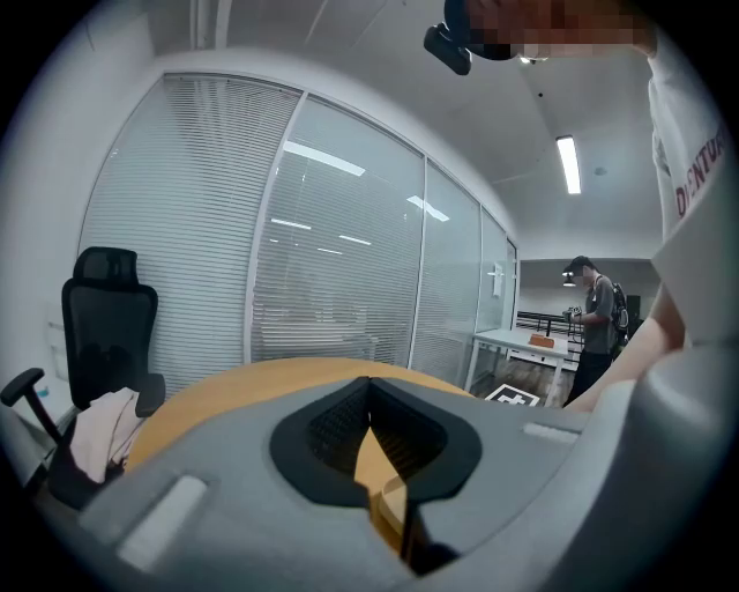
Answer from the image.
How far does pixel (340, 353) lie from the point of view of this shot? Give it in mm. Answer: About 1012 millimeters from the camera.
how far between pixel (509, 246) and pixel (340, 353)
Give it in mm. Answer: Around 3558 millimeters, point to point.
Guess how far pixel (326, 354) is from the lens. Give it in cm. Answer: It's 96.6 centimeters away.
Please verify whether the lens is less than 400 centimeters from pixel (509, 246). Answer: yes
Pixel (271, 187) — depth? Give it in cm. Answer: The camera is 73.8 centimeters from pixel (271, 187).
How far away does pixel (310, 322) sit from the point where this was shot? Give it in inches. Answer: The depth is 35.7 inches.
